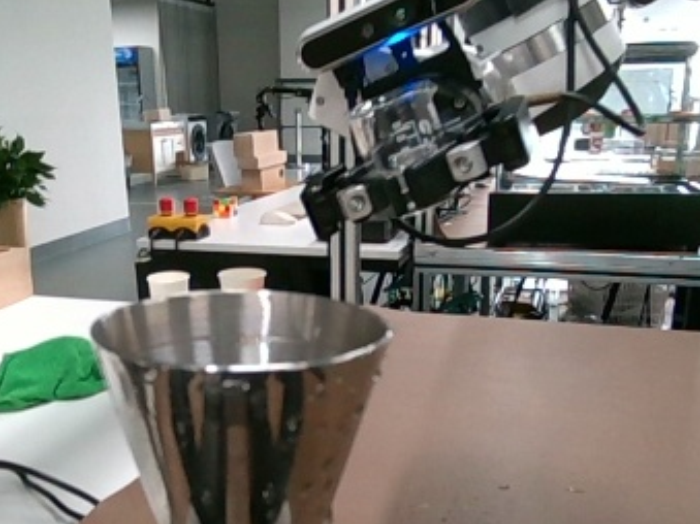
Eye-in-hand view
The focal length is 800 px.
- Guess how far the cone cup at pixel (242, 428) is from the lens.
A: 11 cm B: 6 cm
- A
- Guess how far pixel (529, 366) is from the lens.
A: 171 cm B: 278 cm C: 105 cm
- C
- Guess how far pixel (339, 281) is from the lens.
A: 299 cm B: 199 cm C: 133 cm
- C
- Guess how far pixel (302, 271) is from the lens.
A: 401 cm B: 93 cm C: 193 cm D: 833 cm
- C
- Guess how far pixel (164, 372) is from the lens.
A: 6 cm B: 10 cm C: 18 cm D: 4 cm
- B
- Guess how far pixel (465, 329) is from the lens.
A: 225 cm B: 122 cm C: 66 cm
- B
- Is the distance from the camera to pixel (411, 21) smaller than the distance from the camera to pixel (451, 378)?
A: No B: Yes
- B
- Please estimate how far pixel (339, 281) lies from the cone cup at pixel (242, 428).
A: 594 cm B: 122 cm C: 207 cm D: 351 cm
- B
